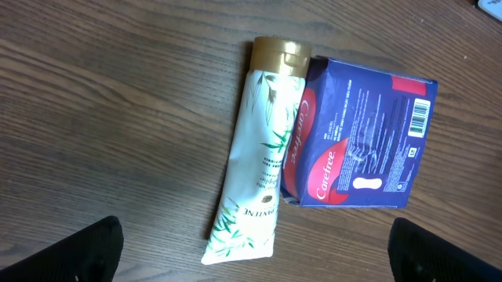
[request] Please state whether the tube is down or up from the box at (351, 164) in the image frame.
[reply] Down
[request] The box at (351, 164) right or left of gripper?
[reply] Right
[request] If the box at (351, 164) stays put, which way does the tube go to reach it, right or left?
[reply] Right
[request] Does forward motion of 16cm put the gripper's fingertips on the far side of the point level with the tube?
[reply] Yes
